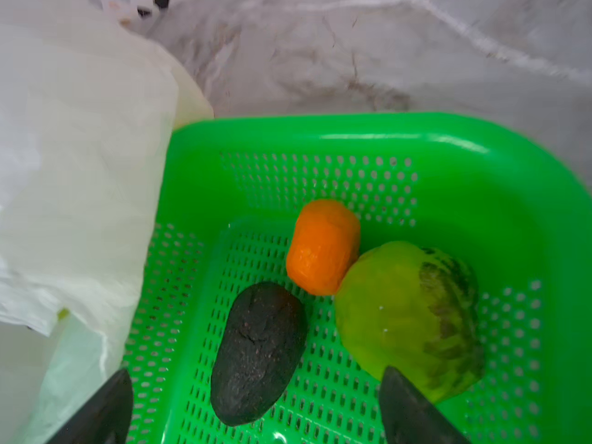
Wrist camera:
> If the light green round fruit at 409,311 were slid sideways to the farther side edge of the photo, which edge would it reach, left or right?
Left
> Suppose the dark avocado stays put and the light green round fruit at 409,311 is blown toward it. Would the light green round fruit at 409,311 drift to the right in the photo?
No
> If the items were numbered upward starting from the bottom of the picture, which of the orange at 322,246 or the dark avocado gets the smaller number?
The dark avocado
